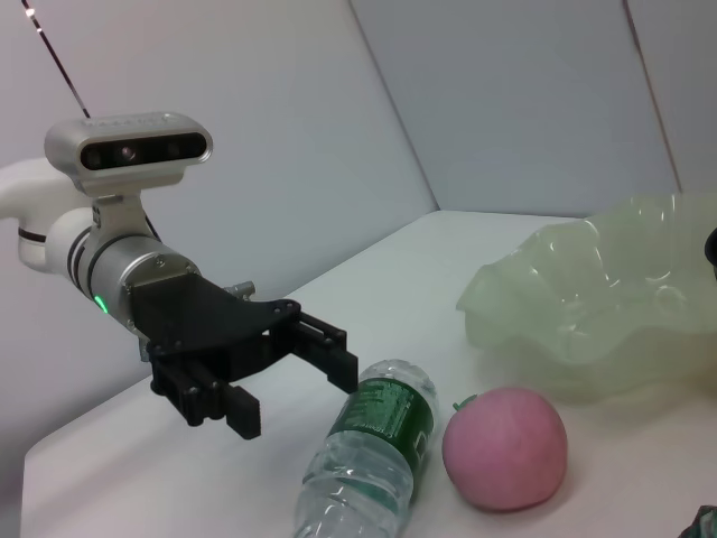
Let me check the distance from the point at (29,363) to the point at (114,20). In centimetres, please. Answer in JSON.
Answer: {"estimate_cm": 41.6}
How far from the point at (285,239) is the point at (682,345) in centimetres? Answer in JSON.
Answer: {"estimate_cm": 61.3}
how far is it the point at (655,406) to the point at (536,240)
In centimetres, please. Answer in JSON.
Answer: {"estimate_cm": 18.8}
